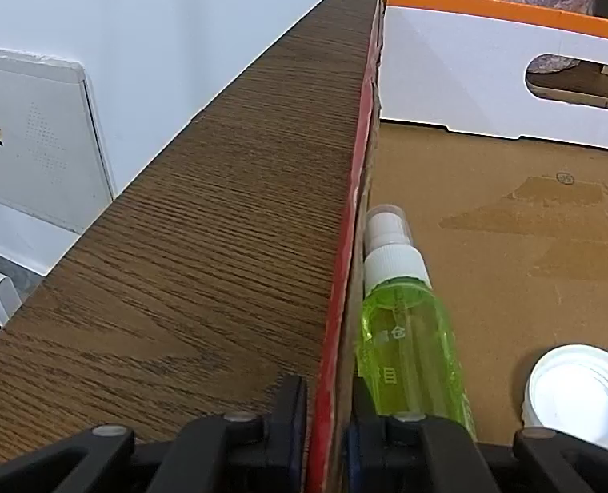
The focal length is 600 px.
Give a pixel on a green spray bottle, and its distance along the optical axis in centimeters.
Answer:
(404,340), 18.3 centimeters

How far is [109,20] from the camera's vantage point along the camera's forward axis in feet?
2.042

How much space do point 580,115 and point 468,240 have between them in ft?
0.349

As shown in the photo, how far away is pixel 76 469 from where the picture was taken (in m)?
0.079

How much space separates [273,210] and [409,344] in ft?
0.348

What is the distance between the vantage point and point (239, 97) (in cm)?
33.2

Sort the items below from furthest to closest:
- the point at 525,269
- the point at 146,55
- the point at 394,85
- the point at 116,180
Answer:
1. the point at 116,180
2. the point at 146,55
3. the point at 394,85
4. the point at 525,269

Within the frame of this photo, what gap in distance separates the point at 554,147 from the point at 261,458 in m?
0.261

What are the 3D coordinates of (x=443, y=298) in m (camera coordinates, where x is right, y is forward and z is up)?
(0.054, 0.227, -0.020)

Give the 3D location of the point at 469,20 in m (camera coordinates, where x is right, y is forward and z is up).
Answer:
(0.079, 0.267, 0.109)

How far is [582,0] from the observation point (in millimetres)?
329

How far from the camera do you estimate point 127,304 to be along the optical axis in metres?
0.228

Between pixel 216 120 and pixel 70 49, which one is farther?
pixel 70 49

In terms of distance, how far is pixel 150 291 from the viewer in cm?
23.2

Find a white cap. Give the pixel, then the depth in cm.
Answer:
[583, 400], 18.1 cm

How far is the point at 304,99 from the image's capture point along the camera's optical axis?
330 millimetres

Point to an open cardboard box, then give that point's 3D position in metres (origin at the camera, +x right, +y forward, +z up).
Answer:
[591,221], at (0.134, 0.257, 0.011)

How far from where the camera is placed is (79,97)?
71.6 cm

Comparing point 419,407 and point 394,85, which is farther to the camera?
point 394,85

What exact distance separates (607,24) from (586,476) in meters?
0.257
